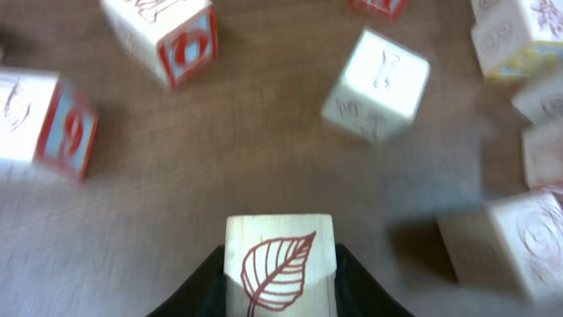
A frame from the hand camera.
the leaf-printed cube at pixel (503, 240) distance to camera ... 97 mm
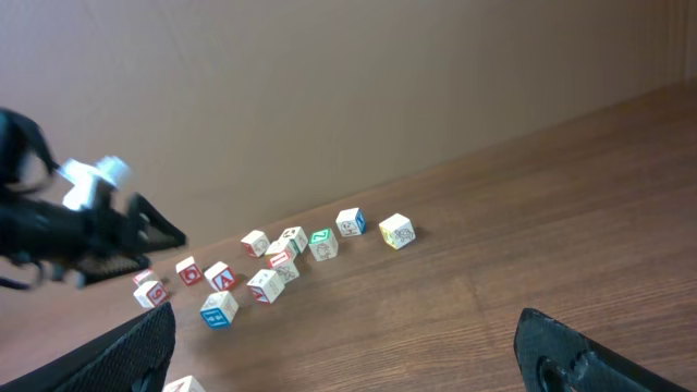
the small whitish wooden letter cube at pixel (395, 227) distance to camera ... 444 mm
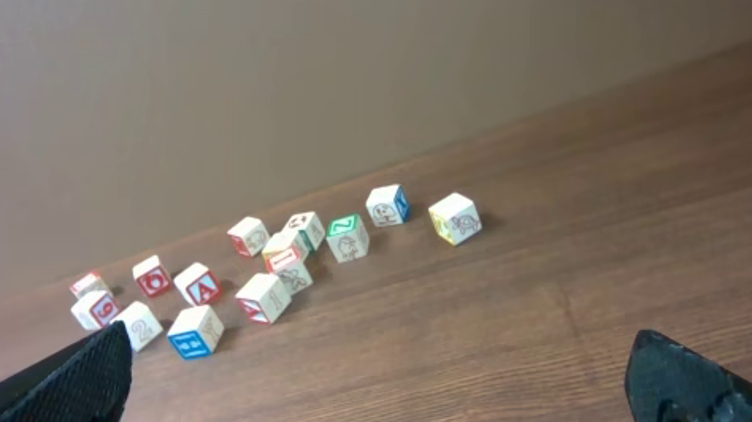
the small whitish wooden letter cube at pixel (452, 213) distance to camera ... 444 mm
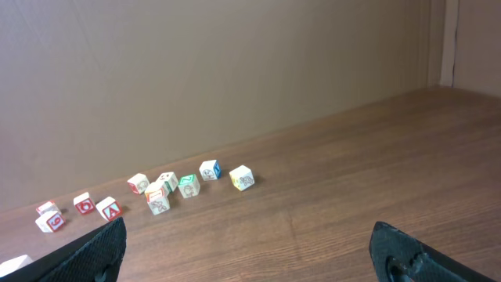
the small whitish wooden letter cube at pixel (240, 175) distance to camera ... 451 mm
